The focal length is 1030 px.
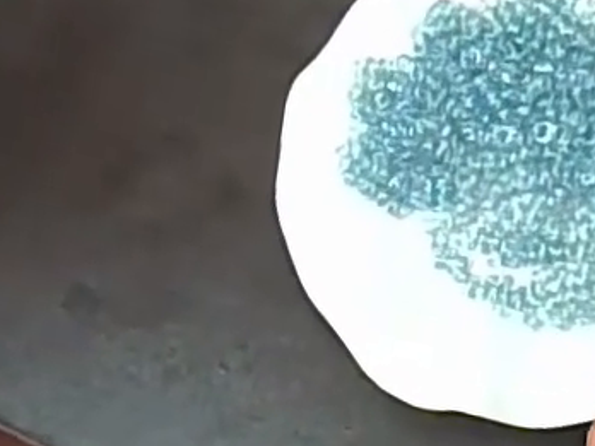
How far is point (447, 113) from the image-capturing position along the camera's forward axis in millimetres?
385

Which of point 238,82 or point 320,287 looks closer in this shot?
point 320,287

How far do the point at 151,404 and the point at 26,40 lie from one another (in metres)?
0.160

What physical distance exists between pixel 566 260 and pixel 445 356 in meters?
0.058

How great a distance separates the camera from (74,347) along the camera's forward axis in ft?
1.277

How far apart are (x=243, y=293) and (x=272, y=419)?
49 millimetres

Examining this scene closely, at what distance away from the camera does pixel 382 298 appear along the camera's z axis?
0.370m

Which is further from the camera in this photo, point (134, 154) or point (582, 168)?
point (134, 154)

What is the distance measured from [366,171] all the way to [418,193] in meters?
0.021

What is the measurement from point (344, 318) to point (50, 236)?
12.0 centimetres

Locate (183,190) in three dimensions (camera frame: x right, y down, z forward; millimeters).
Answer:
(-43, -13, 407)

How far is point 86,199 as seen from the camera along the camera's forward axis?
0.409 meters

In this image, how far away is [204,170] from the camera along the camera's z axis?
408 mm

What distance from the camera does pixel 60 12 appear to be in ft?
1.442

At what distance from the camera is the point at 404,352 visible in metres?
0.361

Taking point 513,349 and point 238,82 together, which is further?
point 238,82

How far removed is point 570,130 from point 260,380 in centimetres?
14.8

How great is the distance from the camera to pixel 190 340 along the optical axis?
390 mm

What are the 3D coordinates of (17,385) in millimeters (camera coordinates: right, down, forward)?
(-98, 58, 381)

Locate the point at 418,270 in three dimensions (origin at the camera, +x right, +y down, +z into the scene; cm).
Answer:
(4.4, 1.8, 37.5)

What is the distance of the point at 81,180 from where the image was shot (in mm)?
411
